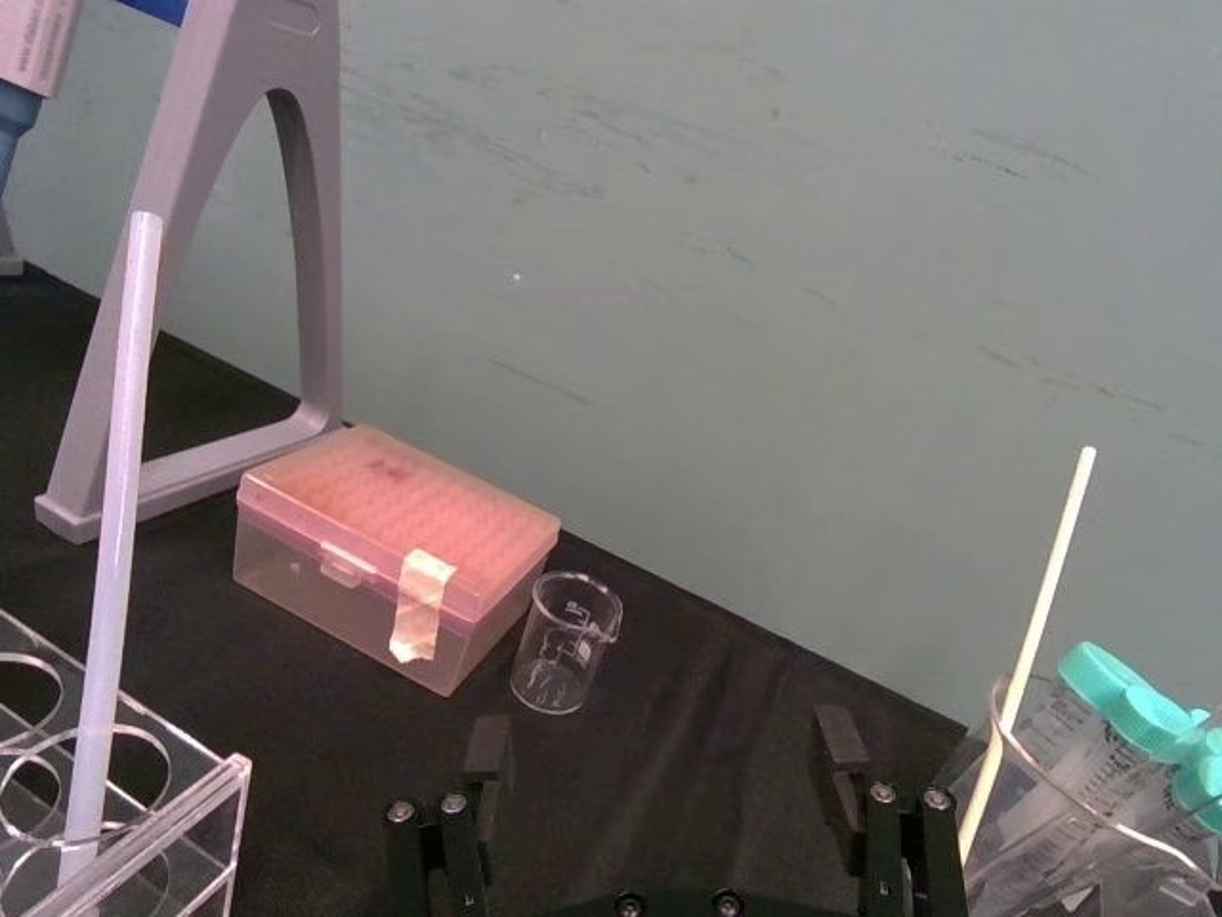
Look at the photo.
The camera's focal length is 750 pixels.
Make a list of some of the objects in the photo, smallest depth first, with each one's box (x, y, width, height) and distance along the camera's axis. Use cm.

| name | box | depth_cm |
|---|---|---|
| small glass beaker | [936, 676, 282, 241] | 24.1 |
| gray pipette stand | [36, 0, 306, 543] | 27.7 |
| pink pipette tip box | [233, 426, 326, 269] | 29.2 |
| small glass beaker | [510, 571, 112, 143] | 33.6 |
| gray pipette stand | [0, 206, 25, 71] | 50.0 |

